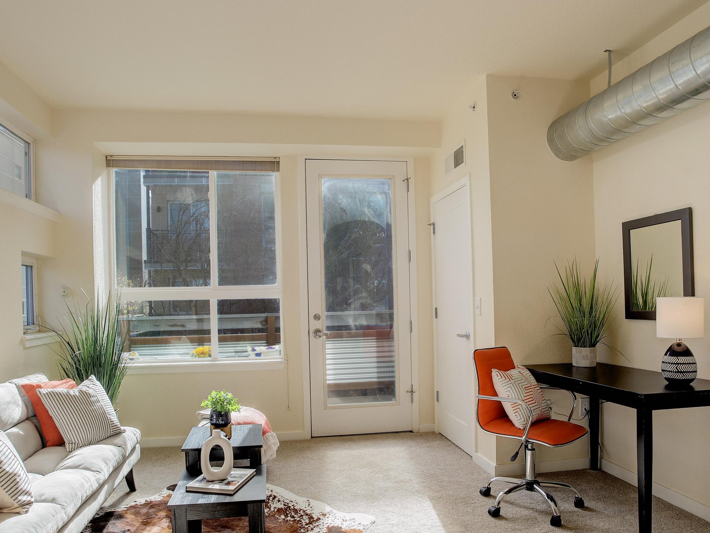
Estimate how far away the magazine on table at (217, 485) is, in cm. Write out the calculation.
Edges: (185, 487), (255, 474)
Actual size ≈ 32.1 cm
Apparent size = √((255 − 185)² + (487 − 474)²) = 71 px
Focal length ≈ 510 px
Distance = focal length × actual size / apparent size = 510 × 32.1 / 71 = 230.6 cm
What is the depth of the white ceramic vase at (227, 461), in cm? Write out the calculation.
Edges: (215, 429), (218, 480)
Actual size ≈ 24.0 cm
Apparent size = √((218 − 215)² + (480 − 429)²) = 51 px
Distance = focal length × actual size / apparent size = 510 × 24.0 / 51 = 240.0 cm
